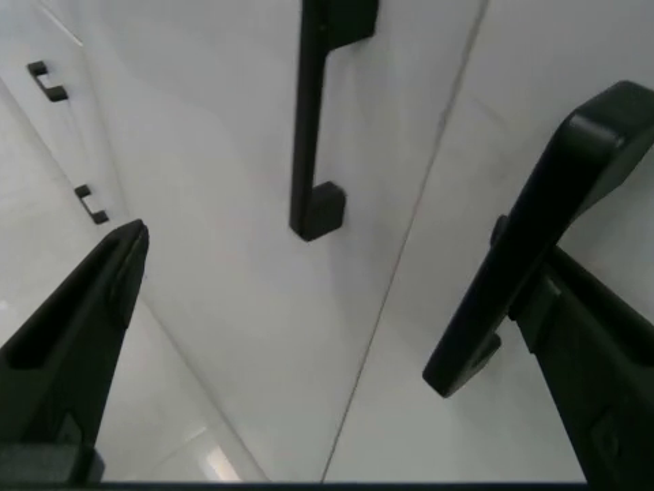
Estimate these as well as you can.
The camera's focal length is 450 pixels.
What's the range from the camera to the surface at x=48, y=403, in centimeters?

6.7 centimeters

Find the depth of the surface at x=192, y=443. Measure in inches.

25.7 inches

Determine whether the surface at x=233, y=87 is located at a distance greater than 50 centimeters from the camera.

no

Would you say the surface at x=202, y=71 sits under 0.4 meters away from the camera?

yes

